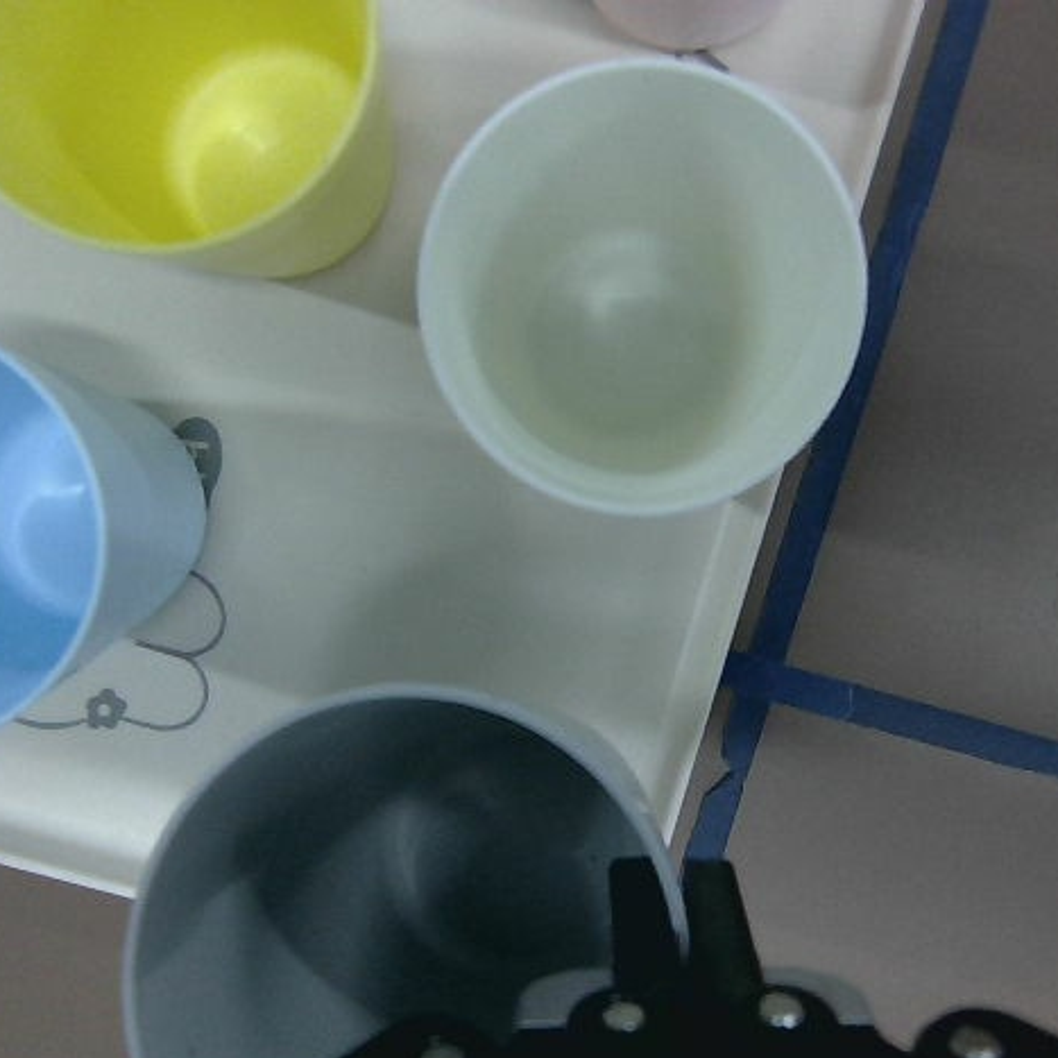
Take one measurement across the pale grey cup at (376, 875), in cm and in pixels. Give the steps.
Actual size: about 7.2 cm
Edges: (130, 931), (650, 814)
Size in the image = sqrt((650 - 130)^2 + (931 - 814)^2) = 533 px
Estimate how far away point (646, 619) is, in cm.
26.6
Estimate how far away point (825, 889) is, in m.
0.274
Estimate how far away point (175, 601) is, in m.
0.262
